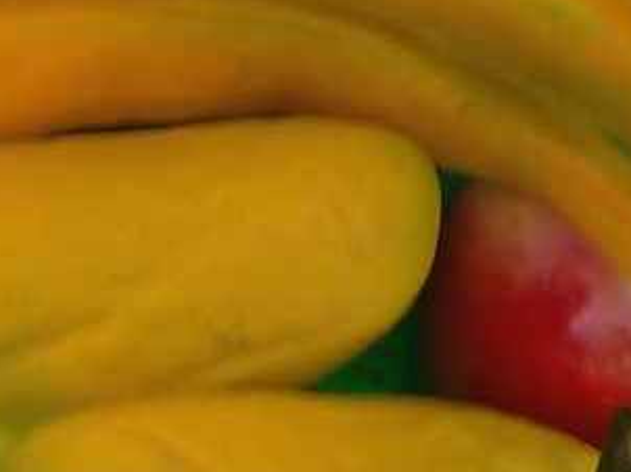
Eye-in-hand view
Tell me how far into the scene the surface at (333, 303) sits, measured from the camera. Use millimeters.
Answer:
121
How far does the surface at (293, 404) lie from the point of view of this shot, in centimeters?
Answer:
11.5
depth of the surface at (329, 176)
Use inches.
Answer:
4.8
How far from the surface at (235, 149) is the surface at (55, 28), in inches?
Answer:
1.2
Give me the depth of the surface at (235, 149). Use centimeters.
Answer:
12.2
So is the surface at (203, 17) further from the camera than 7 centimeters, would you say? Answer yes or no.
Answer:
yes
